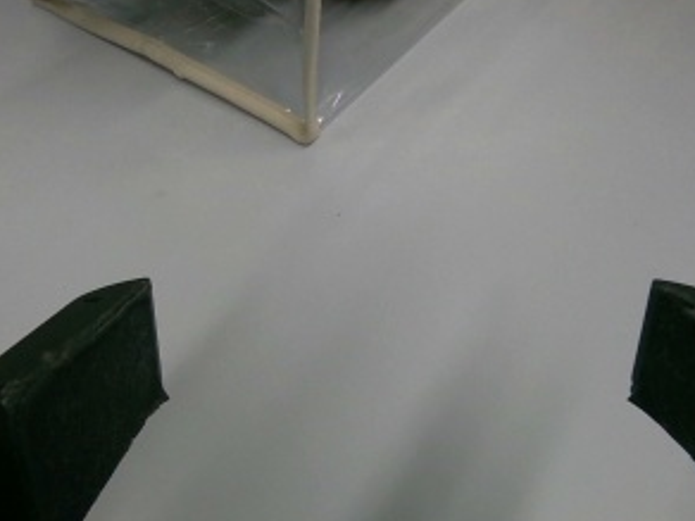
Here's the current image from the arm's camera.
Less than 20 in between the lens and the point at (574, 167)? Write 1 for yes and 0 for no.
1
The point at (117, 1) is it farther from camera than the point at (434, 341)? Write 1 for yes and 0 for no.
1
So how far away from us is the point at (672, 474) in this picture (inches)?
Around 6.9 in
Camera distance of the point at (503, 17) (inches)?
Around 12.6 in
